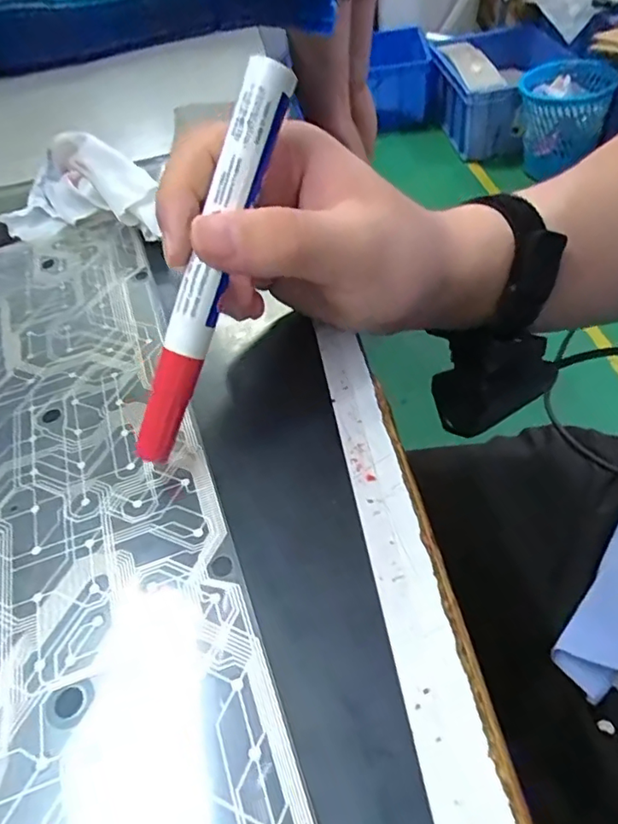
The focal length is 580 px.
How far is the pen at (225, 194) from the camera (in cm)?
19.4
